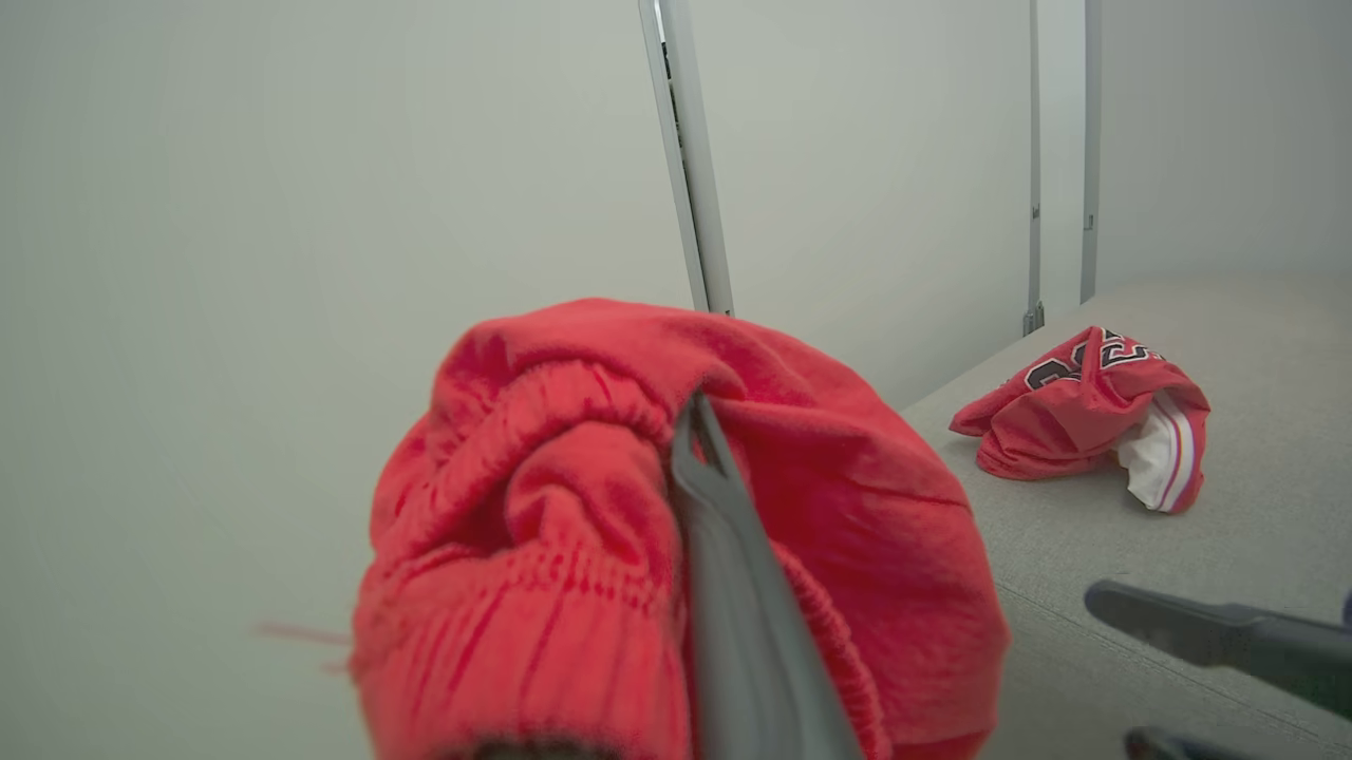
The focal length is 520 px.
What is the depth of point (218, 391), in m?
0.481
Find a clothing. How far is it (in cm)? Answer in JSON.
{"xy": [1101, 402], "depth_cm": 42.7}
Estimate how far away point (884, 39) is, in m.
0.913
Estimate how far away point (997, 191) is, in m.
1.226
